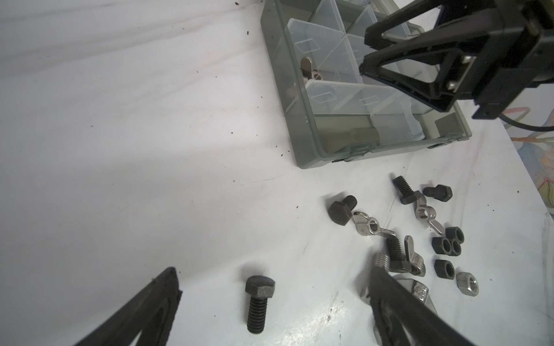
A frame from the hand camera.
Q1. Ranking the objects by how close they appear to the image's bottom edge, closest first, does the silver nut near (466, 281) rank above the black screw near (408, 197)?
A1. yes

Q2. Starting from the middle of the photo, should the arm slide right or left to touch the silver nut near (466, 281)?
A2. right

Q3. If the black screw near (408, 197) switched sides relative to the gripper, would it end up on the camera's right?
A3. no

